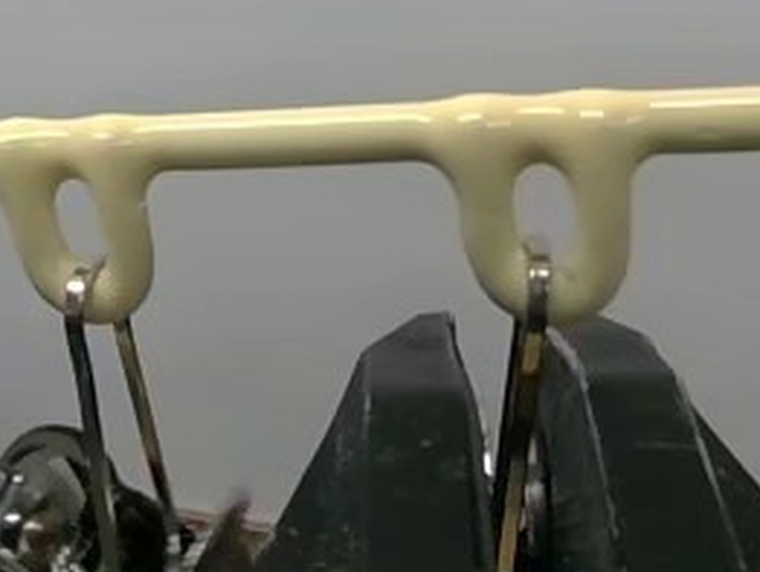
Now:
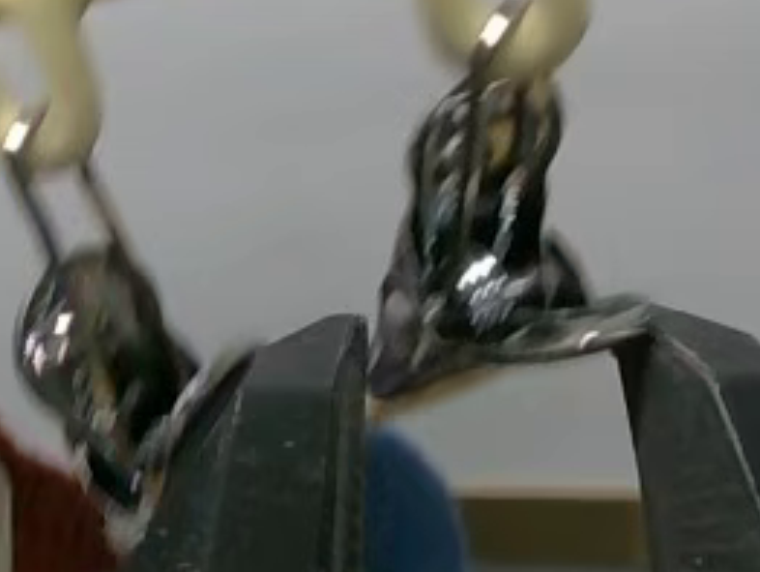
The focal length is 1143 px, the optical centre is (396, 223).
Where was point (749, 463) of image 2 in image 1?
on the gripper
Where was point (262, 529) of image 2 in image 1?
on the gripper
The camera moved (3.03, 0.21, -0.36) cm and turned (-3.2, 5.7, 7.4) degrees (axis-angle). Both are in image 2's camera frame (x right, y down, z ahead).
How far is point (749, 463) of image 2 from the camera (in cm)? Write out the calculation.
In image 1: it moves with the camera, so can't triangulate
Estimated depth: about 7.3 cm
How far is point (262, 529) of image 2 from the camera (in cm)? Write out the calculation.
In image 1: it moves with the camera, so can't triangulate
Estimated depth: about 7.0 cm
